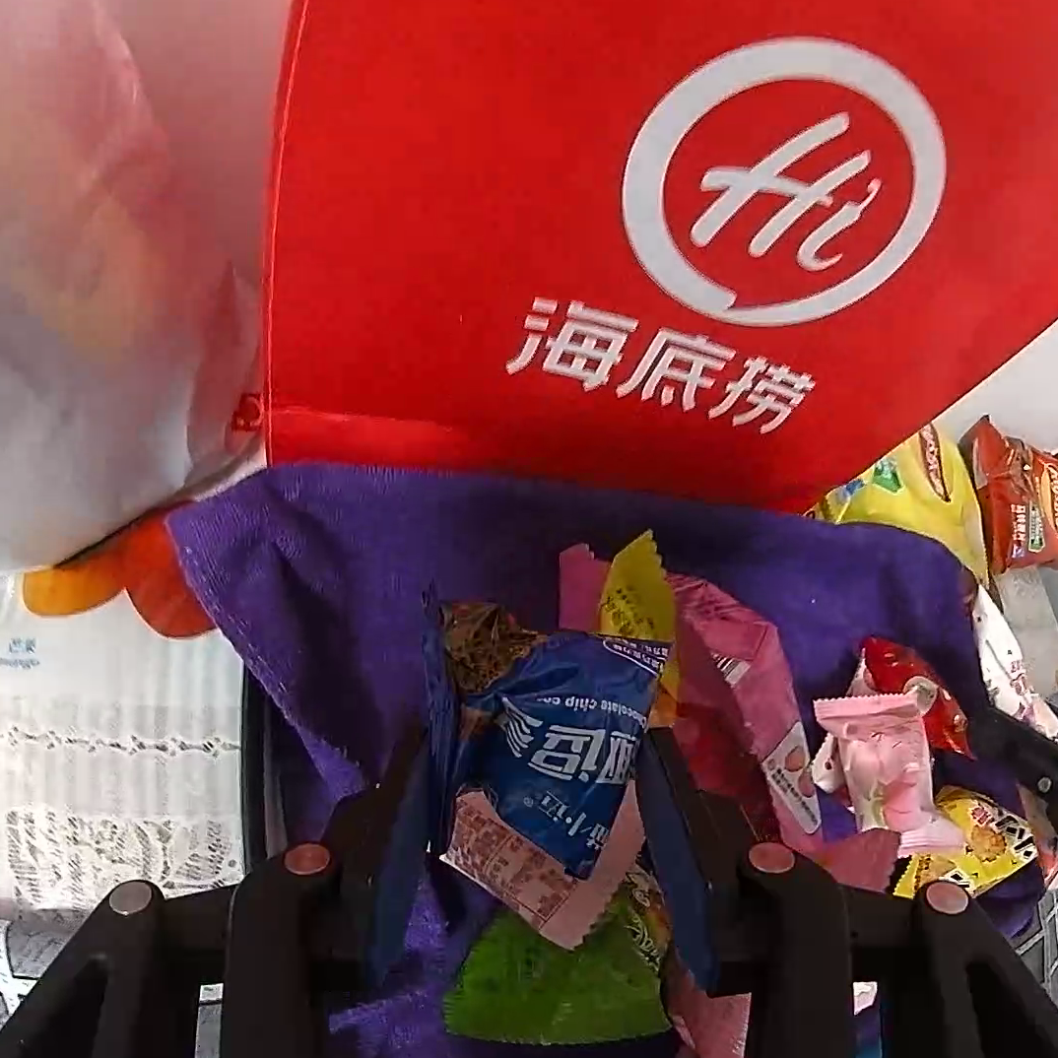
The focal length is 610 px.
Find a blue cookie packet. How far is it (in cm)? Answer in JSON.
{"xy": [549, 725], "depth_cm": 11.1}
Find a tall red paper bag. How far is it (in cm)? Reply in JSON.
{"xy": [692, 201], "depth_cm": 11.2}
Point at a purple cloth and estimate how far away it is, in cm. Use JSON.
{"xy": [313, 565], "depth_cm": 16.5}
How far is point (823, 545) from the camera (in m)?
0.24
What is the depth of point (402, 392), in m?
0.16
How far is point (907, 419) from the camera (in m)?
0.18
